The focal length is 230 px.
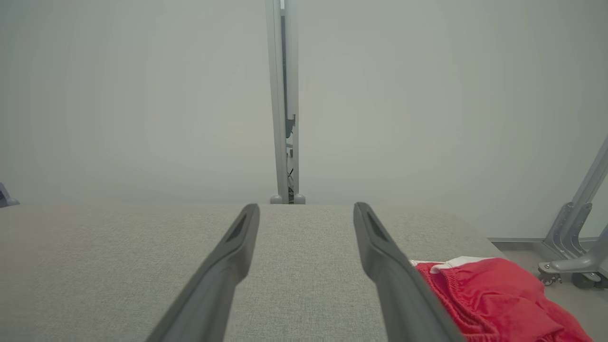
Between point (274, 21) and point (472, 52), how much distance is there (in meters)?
0.516

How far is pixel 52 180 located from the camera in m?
0.762

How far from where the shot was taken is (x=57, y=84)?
629mm

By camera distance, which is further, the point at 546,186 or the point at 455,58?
the point at 546,186

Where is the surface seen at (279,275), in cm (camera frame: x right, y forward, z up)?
(-3.1, 30.2, -11.0)

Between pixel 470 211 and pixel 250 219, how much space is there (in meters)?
0.927

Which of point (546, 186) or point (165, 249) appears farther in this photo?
point (546, 186)

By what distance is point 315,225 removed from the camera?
1.354 ft

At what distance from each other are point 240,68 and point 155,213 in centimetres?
42.5

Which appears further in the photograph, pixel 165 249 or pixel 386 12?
pixel 386 12

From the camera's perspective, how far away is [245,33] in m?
0.585

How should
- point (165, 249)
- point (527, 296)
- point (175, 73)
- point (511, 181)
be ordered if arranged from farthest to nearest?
point (511, 181), point (175, 73), point (165, 249), point (527, 296)

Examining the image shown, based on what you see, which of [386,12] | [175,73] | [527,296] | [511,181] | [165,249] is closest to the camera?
[527,296]

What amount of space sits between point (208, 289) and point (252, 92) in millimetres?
665

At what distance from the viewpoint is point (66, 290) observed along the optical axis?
0.275 meters

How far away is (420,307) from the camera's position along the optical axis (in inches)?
2.39

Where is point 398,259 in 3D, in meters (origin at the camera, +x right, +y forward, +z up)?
(0.031, 0.075, -0.022)

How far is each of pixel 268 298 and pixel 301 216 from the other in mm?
192

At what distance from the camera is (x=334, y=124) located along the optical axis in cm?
68.9

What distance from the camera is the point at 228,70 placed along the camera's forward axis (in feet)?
2.047

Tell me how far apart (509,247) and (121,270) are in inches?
46.25

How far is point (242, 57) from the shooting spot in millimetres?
610

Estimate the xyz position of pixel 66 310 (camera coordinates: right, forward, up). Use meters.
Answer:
(-0.267, 0.252, -0.136)
